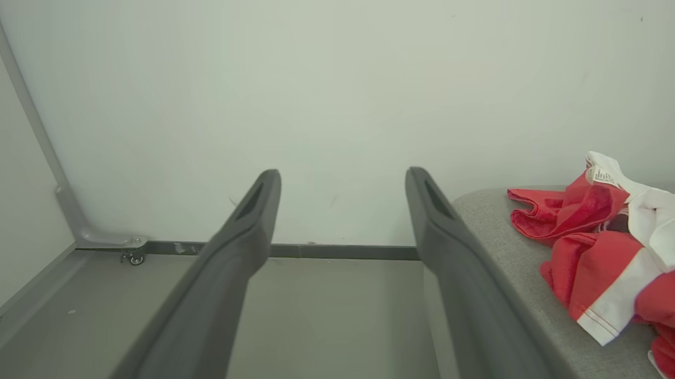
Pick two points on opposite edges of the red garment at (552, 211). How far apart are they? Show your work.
Physical span ≈ 13.6 cm
Edges: (511, 221), (628, 195)
Span in the image = √((628 - 511)² + (221 - 195)²) = 120 px
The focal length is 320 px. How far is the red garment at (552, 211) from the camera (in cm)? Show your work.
Depth = focal length · physical span / span in the image = 320 · 13.6 / 120 = 36.3 cm
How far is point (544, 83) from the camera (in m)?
0.630
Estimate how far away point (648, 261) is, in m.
0.249
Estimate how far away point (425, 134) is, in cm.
71.9
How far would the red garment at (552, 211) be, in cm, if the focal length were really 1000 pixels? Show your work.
Depth = focal length · physical span / span in the image = 1000 · 13.6 / 120 = 113.3 cm
